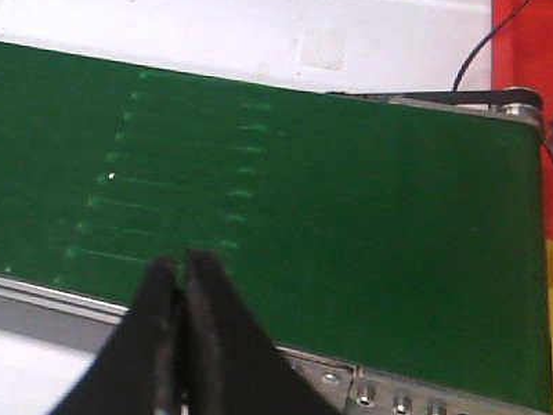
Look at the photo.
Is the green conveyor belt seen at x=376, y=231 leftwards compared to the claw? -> No
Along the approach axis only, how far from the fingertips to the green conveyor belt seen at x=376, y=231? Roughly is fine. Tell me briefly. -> About 7 inches.
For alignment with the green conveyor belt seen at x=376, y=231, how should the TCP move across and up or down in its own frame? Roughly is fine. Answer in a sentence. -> Move the gripper 4 inches right and 4 inches down.
